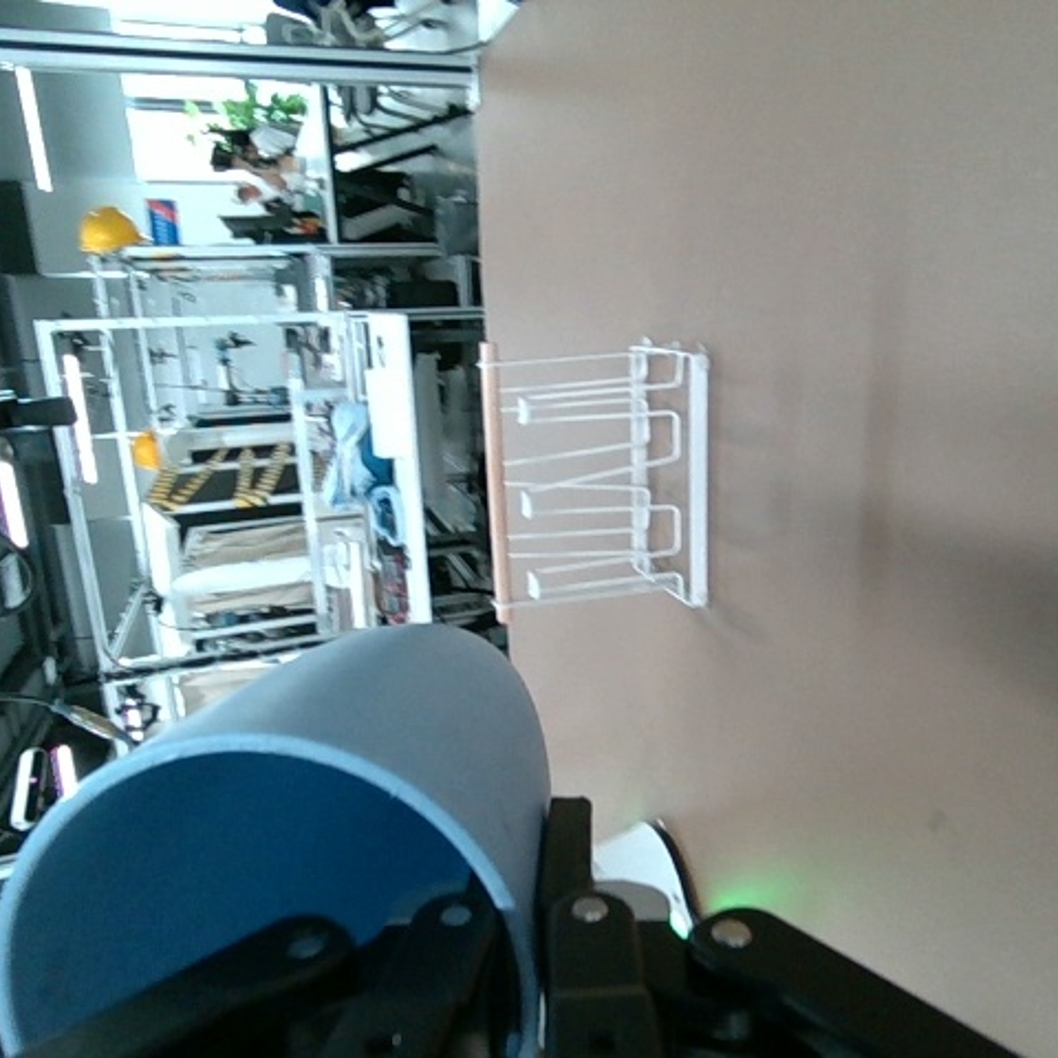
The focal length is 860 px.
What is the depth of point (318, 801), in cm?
18.8
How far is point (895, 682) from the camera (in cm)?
55.0
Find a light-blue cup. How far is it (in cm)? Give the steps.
Location: (375, 772)
Endpoints: (30, 838), (539, 841)
Apparent size = √((539 − 30)² + (841 − 838)²) = 509 px
Physical size ≈ 7.2 cm
Distance = focal length × physical size / apparent size = 860 × 7.2 / 509 = 12.2 cm
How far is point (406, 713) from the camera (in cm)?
13.2
